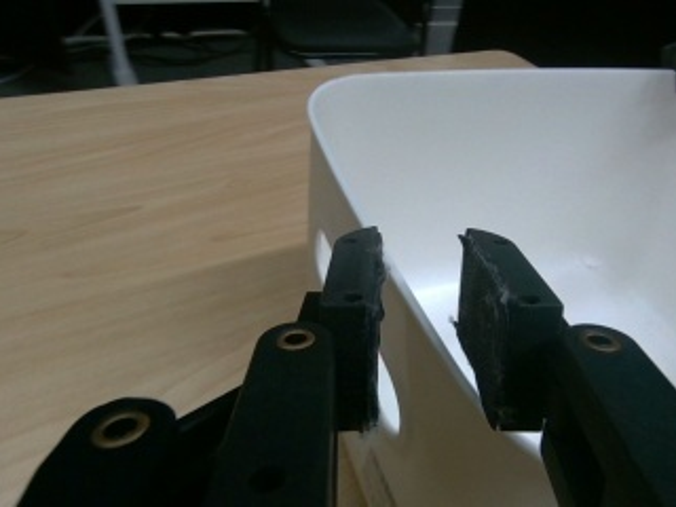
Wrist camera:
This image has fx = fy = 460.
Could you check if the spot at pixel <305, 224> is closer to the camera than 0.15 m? no
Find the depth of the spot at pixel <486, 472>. The z-distance from the camera to the spot at pixel <486, 472> is 0.090 m.
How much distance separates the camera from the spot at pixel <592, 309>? As far as I can tell, the spot at pixel <592, 309> is 0.298 m from the camera.
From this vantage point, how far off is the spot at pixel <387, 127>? The spot at pixel <387, 127> appears at a camera distance of 0.232 m.
